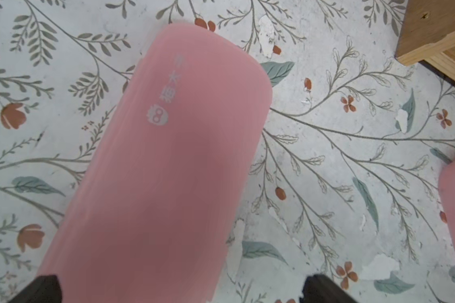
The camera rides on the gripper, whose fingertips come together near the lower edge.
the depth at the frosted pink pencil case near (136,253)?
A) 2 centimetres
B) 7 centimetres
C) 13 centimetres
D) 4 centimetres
C)
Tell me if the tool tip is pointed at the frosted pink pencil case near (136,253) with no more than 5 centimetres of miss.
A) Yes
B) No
A)
